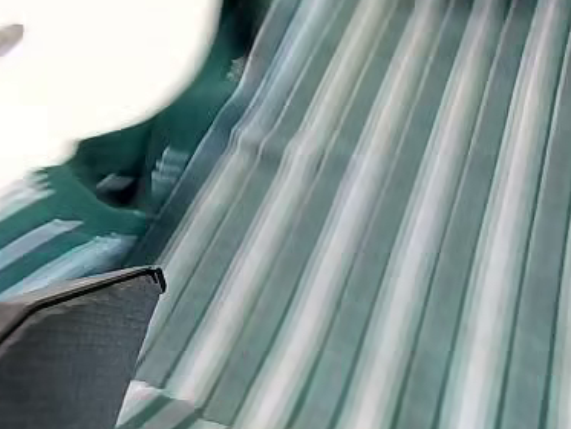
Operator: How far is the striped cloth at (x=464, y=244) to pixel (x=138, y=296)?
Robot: ~15.6 centimeters
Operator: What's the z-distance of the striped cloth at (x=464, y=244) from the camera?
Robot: Somewhere near 20.6 centimeters.
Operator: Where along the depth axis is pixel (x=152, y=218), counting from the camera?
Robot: Roughly 26.6 centimeters from the viewpoint.
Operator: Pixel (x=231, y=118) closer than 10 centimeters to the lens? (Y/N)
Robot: N
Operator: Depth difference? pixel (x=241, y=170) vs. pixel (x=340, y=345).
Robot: 7.1 centimeters, approximately.
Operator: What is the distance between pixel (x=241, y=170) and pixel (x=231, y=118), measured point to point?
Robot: approx 4.1 centimeters
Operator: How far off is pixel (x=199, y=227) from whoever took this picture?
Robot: Estimated at 25.6 centimeters.
